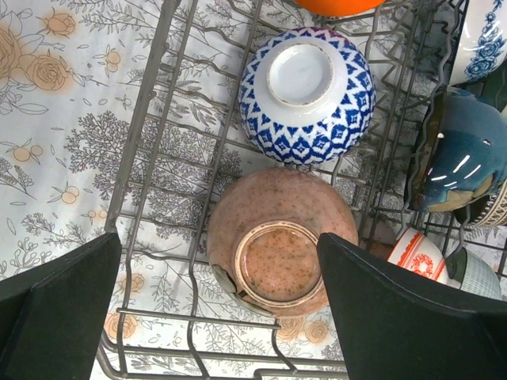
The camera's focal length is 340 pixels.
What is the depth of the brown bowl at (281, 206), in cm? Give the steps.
True span ~ 11.5 cm
Edges: (246, 306), (311, 174)
Span in the image = sqrt((311 - 246)**2 + (306 - 174)**2) = 147 px
Distance from the camera = focal length * true span / span in the image = 340 * 11.5 / 147 = 26.6 cm
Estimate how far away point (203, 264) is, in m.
0.325
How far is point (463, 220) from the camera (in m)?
0.334
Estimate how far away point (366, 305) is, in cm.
10.1
